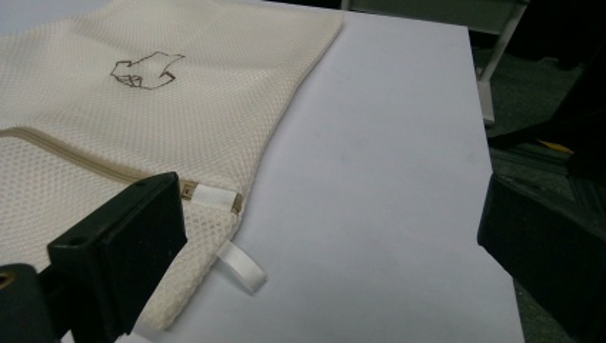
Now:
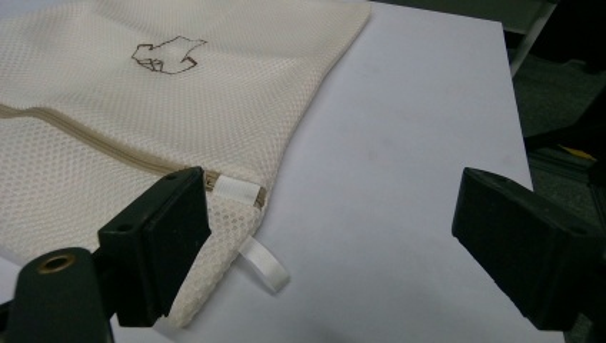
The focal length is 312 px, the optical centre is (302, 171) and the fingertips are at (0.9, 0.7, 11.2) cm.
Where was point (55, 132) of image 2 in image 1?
[35, 150]
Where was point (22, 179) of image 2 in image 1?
[3, 197]
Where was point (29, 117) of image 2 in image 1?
[9, 137]
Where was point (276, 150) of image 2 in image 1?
[252, 158]
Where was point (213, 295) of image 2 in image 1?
[193, 297]
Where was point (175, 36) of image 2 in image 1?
[153, 52]
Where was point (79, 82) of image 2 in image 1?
[59, 100]
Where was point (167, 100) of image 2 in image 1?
[147, 115]
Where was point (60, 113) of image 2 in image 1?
[40, 132]
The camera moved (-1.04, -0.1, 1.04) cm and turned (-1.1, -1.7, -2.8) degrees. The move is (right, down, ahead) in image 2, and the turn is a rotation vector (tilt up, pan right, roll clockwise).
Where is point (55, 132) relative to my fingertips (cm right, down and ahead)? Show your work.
Same point in image 1: (35, 150)
Lens distortion: small
Corrected for the turn = (35, 150) rotated by (1.1, 1.7, 2.8) degrees = (52, 132)
Disparity in x = 52 − 55 = -3 px, too small to triangulate
Depth by eye ≈ 18.6 cm
Right of the camera ≈ -14.9 cm
Down from the camera ≈ -2.4 cm
From the fingertips = (right, down, depth) − fingertips = (-14.9, -2.4, 18.6) − (0.9, 0.7, 11.2) = (-15.8, -3.1, 7.4) cm
Is that point where the fingertips would close? no
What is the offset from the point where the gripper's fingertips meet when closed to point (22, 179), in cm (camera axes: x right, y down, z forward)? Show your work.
Same point in image 1: (3, 197)
Lens distortion: small
Corrected for the turn = (3, 197) rotated by (1.1, 1.7, 2.8) degrees = (20, 176)
Disparity in y = 176 − 179 = -3 px, too small to triangulate
Depth by eye ≈ 17.0 cm
Right of the camera ≈ -15.5 cm
Down from the camera ≈ 0.5 cm
From the fingertips = (right, down, depth) − fingertips = (-15.5, 0.5, 17.0) − (0.9, 0.7, 11.2) = (-16.4, -0.2, 5.8) cm
Is that point where the fingertips would close? no
